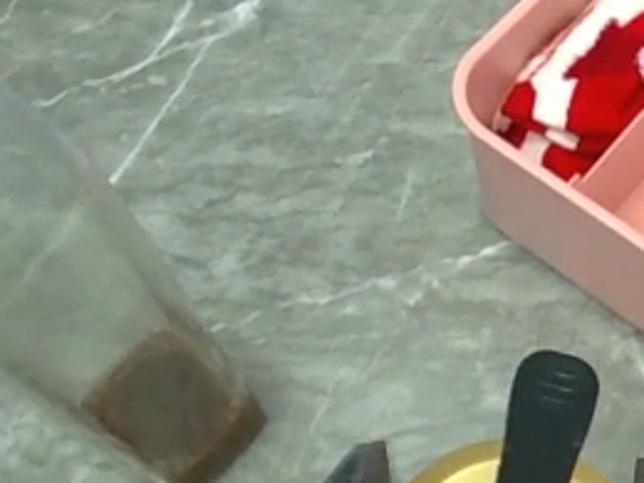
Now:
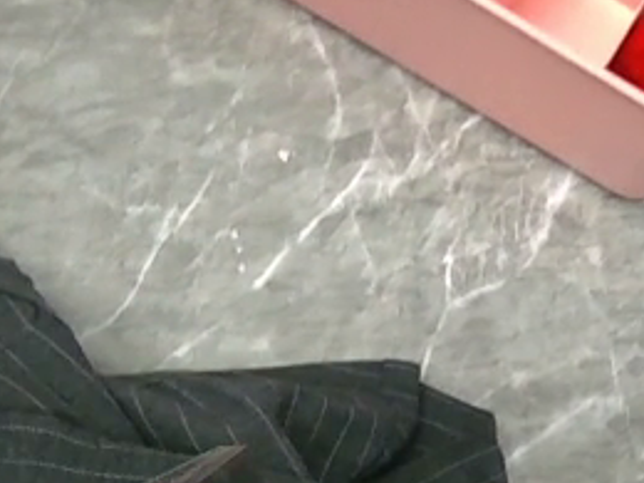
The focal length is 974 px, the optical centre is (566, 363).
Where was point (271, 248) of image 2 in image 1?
out of view
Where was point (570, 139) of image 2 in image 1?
out of view
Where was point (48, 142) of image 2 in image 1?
hidden
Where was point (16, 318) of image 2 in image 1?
out of view
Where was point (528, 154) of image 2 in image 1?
out of view
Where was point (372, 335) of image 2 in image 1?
out of view
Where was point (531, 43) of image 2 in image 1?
out of view
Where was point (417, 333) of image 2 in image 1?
out of view
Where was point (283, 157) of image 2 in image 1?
out of view
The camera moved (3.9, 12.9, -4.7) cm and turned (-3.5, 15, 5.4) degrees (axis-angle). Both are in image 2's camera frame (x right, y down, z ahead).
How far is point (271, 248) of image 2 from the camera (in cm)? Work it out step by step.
In image 1: out of view, so can't triangulate
Depth by eye ≈ 42.3 cm
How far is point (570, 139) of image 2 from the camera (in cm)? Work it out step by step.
In image 1: out of view, so can't triangulate
Depth by eye ≈ 45.2 cm
